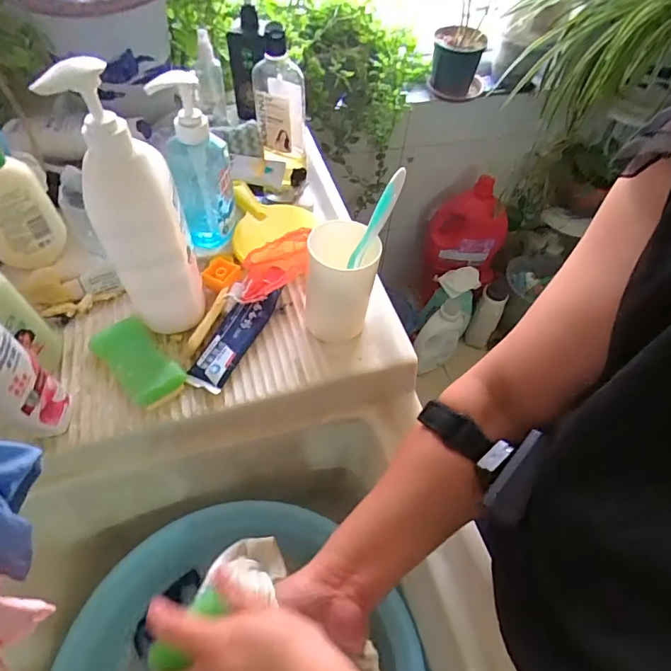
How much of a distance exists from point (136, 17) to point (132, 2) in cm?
10.2

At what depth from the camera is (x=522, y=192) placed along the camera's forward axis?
155.7cm

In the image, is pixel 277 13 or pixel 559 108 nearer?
pixel 277 13

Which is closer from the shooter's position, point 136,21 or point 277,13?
point 136,21

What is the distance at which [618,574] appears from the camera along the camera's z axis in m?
0.248

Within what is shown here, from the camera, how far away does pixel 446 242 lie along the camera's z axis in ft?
5.259

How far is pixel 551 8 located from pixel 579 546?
1231 millimetres

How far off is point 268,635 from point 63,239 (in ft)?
1.592

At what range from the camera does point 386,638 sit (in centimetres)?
42.2

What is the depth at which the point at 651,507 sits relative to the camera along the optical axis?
233mm

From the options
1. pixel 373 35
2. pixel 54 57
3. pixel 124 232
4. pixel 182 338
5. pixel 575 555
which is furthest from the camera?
pixel 373 35

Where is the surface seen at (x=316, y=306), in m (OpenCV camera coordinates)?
(-0.019, -0.029, 0.476)

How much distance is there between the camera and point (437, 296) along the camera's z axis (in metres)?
1.643

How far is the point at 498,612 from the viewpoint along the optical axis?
0.368 m

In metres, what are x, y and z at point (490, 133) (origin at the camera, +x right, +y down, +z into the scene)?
(0.485, -0.634, 1.466)

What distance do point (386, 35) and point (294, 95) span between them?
2.278 feet

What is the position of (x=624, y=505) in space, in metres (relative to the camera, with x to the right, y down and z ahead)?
(0.152, 0.089, 0.245)

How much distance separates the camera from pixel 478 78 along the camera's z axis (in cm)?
135.8

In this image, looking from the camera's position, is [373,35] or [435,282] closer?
[373,35]

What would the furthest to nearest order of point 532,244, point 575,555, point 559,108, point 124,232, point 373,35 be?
point 532,244 > point 559,108 > point 373,35 > point 124,232 > point 575,555

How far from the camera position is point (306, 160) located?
2.309 feet

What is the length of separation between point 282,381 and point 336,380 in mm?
56

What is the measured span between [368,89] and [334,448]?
3.063ft
